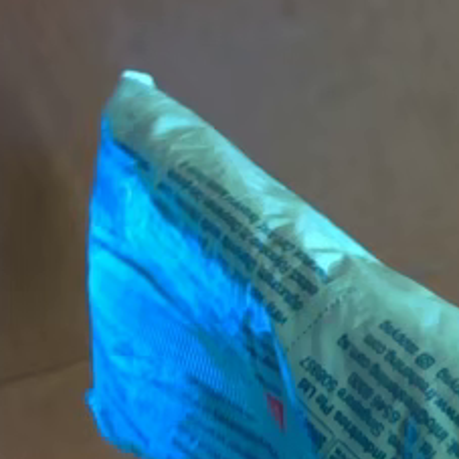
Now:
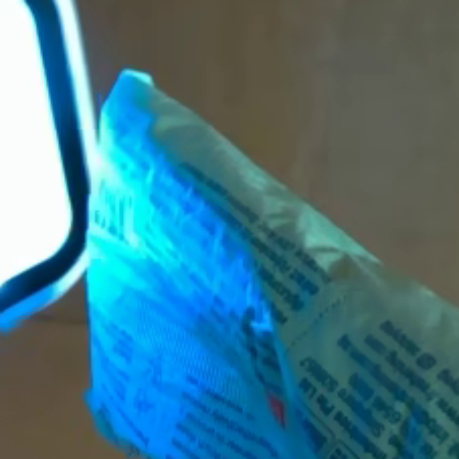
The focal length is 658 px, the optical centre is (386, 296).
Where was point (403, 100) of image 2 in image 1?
[214, 50]
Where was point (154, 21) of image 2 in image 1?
out of view
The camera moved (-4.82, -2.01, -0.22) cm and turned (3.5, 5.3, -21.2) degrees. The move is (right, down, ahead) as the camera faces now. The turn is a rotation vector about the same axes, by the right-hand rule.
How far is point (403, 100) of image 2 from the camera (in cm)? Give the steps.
Same point in image 1: (214, 50)
Lens distortion: small
Corrected for the turn = (214, 50) rotated by (-3.5, -5.3, 21.2) degrees = (248, 33)
Disparity in x = 248 - 403 = -155 px
Pixels from centre = 248 - 386 = -138 px
Depth = (focal length * move right - pixels from centre * move ahead) / disparity = (658 * (-4.82) - (-138) * (-0.22)) / (-155) = (-3171.56 - 30.36) / (-155) = -3201.92 / (-155) = 20.7 cm
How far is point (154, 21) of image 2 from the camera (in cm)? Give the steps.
Same point in image 1: out of view, so can't triangulate
Depth ~ 20.5 cm
